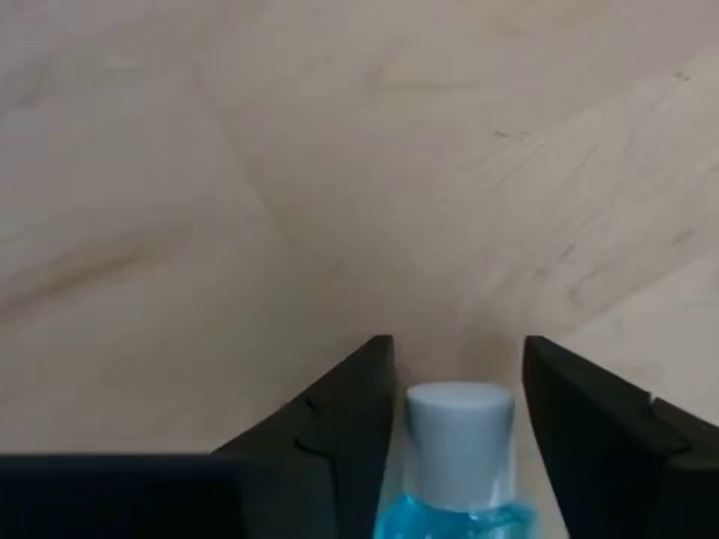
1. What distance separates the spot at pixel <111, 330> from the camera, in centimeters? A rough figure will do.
10
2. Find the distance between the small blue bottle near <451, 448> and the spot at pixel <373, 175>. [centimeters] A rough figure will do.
5
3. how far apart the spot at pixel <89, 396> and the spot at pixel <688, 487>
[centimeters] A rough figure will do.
10
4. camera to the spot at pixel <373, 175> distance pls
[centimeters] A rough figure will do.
10
